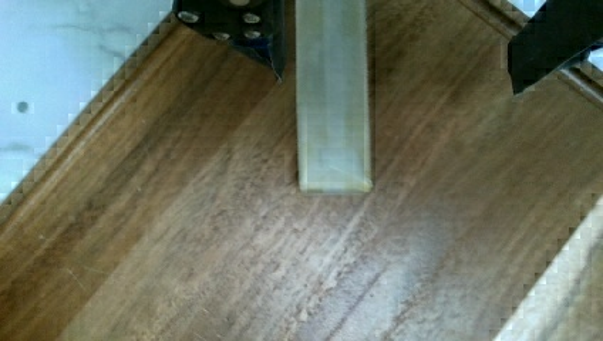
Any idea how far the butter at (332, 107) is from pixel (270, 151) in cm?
Around 4.5 cm.
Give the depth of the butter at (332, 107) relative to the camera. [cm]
The butter at (332, 107) sits about 19.5 cm away.
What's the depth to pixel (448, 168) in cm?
Pixel (448, 168) sits about 21.9 cm away.
